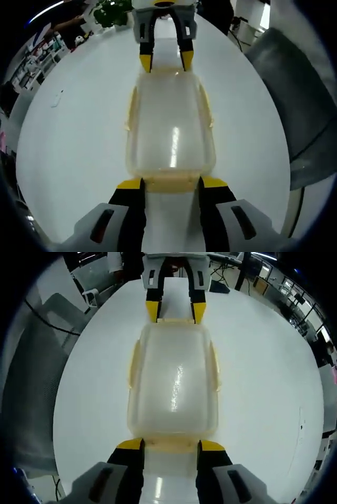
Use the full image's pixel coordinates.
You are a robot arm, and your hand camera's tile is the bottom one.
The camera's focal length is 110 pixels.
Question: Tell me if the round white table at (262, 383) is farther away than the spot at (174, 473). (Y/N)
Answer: Y

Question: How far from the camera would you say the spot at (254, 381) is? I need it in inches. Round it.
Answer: 6 inches.

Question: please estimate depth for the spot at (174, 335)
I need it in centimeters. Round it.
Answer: Approximately 16 centimeters.

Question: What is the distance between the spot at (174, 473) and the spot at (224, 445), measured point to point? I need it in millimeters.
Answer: Around 76 millimeters, point to point.

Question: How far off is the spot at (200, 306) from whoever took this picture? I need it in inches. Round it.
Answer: Depth: 5 inches.

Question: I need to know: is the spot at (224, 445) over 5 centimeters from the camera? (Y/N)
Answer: Y

